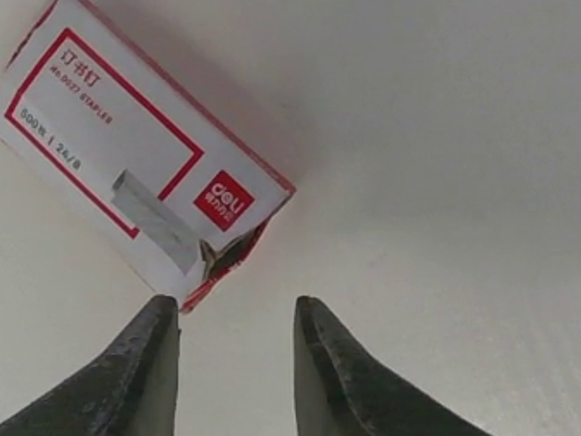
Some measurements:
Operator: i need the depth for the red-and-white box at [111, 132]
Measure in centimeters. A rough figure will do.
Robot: 17 centimeters
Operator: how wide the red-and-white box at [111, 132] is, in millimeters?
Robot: 37 millimeters
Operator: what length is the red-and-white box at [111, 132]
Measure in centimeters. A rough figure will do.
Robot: 7 centimeters
